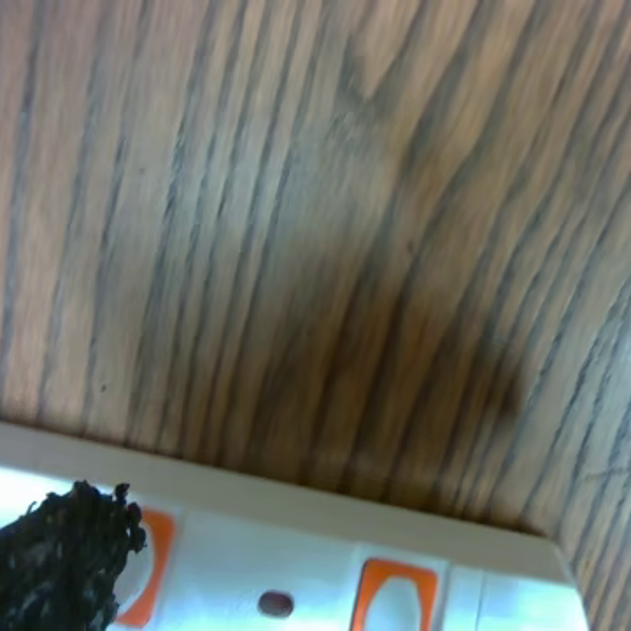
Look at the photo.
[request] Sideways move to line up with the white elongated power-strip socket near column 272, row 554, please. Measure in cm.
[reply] 2.6 centimetres to the left.
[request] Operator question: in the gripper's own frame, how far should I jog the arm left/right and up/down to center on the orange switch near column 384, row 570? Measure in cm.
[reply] 0.3 centimetres to the left, then 2.3 centimetres down.
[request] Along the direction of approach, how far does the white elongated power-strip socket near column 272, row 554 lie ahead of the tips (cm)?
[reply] Roughly 1.0 centimetres.
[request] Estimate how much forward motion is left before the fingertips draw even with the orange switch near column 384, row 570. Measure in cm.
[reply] Roughly 1.0 centimetres.
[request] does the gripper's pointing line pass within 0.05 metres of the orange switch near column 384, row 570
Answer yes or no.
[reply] Yes.
